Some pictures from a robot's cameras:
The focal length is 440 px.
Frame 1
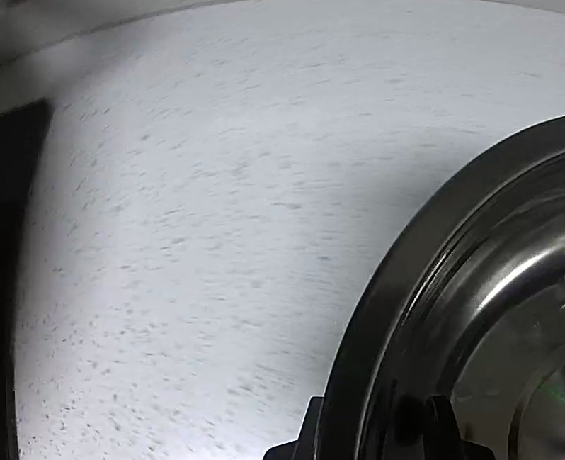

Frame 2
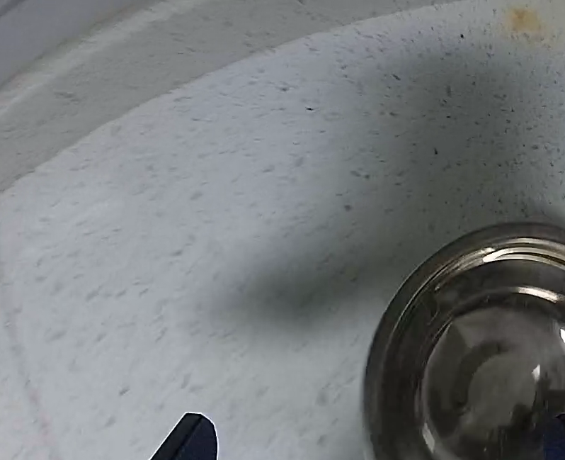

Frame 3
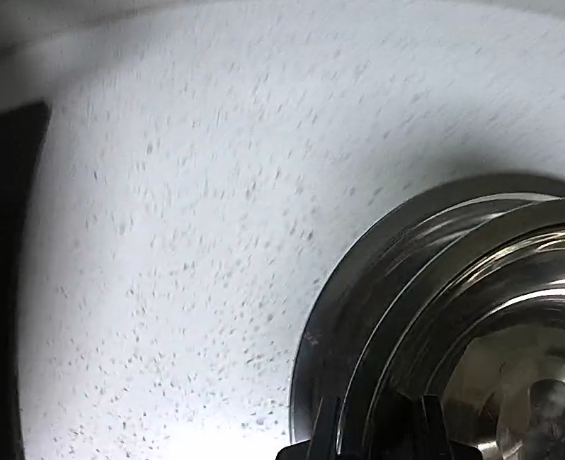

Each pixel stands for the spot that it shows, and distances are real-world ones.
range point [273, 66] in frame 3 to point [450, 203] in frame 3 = 5 in
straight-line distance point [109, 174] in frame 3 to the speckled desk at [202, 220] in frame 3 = 3 in
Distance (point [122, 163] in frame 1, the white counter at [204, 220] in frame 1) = 3 in
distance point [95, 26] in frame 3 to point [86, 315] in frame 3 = 8 in
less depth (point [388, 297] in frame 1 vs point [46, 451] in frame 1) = point [388, 297] in frame 1
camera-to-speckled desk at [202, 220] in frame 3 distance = 9 in
